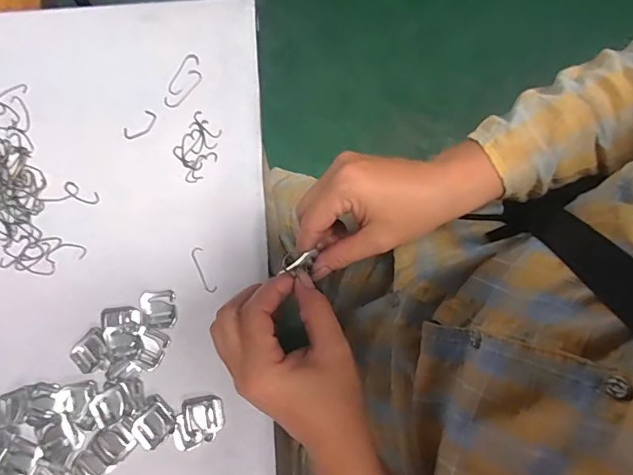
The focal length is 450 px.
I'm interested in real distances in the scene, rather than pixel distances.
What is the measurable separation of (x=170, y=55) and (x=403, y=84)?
101.0 centimetres

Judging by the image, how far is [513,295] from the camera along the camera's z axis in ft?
0.91

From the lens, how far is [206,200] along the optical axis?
0.43 meters

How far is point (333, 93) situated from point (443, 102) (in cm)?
31.8

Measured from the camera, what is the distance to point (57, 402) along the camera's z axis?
38.6cm

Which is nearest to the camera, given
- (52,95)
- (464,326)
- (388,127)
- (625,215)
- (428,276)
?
(625,215)

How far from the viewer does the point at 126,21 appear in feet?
1.48

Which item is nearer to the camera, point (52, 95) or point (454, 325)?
point (454, 325)

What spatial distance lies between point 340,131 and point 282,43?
1.062ft

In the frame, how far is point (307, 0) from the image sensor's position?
4.309 ft

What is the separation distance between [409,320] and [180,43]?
0.35m

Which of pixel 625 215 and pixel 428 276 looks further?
pixel 428 276

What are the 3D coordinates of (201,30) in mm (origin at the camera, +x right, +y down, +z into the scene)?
(-118, -211, 454)

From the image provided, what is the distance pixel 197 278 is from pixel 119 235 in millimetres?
86

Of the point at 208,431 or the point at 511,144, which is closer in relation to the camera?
the point at 511,144

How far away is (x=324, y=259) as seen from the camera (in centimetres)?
31.6

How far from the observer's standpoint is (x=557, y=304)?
25.0 cm

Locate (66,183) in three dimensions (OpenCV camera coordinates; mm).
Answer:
(-243, -52, 424)

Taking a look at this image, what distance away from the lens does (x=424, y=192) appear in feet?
0.98

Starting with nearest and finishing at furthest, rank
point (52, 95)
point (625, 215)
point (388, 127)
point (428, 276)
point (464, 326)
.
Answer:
point (625, 215), point (464, 326), point (428, 276), point (52, 95), point (388, 127)

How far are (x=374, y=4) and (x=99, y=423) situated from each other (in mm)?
1366

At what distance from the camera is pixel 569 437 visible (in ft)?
0.71

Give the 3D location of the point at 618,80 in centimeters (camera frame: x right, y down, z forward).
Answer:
(19.6, -10.2, 30.6)
